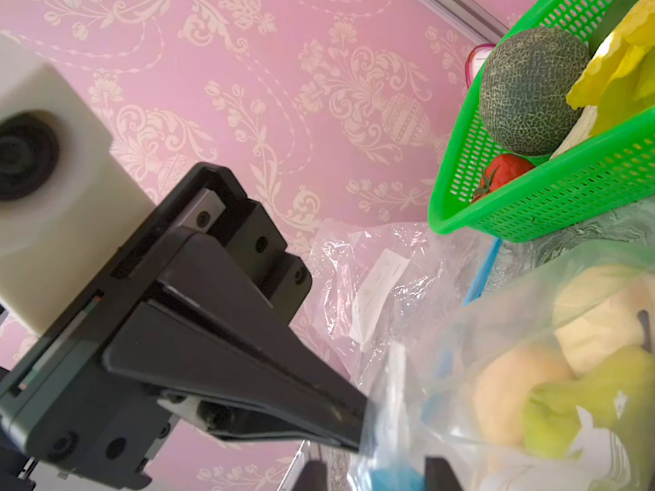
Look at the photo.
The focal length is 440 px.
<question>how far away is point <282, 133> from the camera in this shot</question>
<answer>The camera is 77.2 centimeters from point <282, 133>.</answer>
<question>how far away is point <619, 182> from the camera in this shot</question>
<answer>The camera is 31.3 centimeters from point <619, 182>.</answer>
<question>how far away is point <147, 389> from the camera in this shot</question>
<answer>The camera is 14.9 centimeters from point <147, 389>.</answer>
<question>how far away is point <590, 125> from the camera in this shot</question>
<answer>The camera is 37.3 centimeters from point <590, 125>.</answer>
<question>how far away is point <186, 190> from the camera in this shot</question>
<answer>The camera is 17.1 centimeters from point <186, 190>.</answer>
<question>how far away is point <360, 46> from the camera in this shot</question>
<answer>The camera is 76.6 centimeters from point <360, 46>.</answer>
